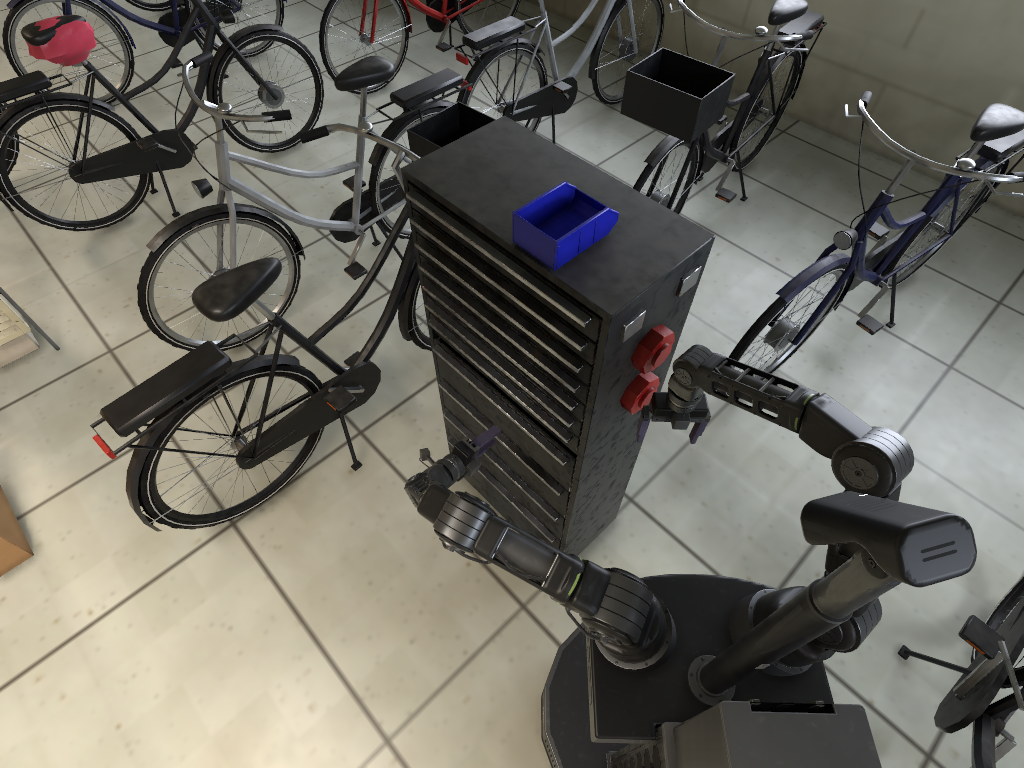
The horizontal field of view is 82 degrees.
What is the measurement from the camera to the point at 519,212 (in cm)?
111.3

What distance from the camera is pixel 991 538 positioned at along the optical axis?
88.45 inches

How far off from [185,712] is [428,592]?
2.776 ft

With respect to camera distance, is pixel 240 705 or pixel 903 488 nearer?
pixel 240 705

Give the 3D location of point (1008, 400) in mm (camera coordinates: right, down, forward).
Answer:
(2223, 74, 2626)

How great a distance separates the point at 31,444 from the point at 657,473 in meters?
2.641

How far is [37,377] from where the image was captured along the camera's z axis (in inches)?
106.21

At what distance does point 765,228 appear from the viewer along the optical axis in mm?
3323

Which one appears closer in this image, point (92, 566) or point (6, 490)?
point (92, 566)

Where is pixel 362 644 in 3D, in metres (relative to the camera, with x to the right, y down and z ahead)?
(-0.515, 0.898, 2.021)

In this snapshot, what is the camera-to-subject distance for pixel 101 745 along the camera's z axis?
184.5cm

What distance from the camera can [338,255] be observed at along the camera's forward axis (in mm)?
3188

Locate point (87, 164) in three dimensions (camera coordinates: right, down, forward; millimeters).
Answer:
(-2177, -1125, 3006)

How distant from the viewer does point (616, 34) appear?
4.653 m

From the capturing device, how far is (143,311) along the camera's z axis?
2346 millimetres

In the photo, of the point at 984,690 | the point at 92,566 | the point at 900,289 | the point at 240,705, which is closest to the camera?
the point at 984,690

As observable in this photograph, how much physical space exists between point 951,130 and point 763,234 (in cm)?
129.8

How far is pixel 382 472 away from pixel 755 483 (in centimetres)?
152.3

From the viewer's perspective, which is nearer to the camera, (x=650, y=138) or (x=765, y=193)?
(x=765, y=193)

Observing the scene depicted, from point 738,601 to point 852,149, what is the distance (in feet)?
12.032

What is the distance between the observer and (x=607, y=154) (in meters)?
3.752

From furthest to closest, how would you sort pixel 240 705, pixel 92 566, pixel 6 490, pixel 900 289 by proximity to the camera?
pixel 900 289 > pixel 6 490 > pixel 92 566 > pixel 240 705

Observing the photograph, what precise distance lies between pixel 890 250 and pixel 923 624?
153.2 cm
